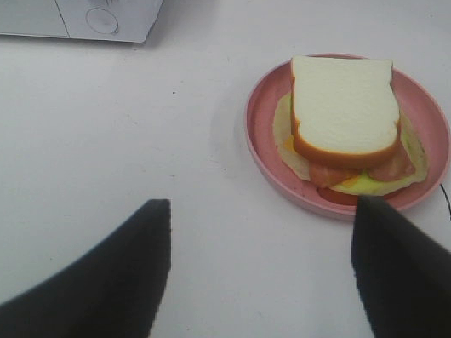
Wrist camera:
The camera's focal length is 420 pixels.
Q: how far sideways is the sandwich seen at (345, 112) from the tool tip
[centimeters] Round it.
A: Right 8 cm.
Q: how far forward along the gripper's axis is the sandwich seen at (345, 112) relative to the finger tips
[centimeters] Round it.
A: About 28 cm.
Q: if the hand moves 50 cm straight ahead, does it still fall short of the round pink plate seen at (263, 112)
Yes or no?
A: No.
